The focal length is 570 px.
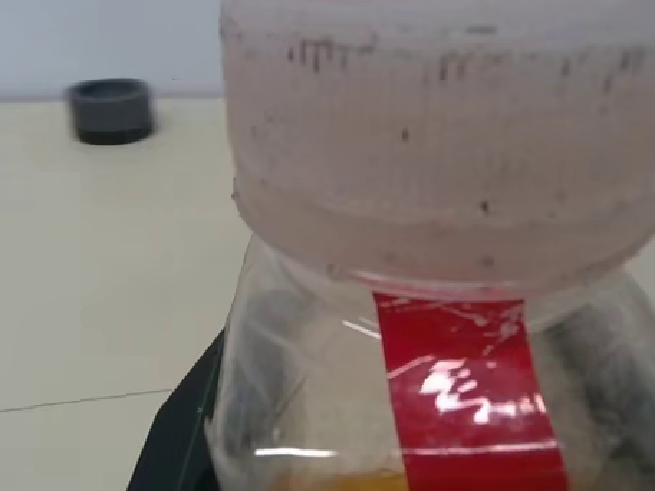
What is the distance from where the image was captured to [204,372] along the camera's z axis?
79 millimetres

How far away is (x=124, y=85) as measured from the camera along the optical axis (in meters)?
0.478

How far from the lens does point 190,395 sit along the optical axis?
2.94 inches

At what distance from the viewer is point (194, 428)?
6.9cm

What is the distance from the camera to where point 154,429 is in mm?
70
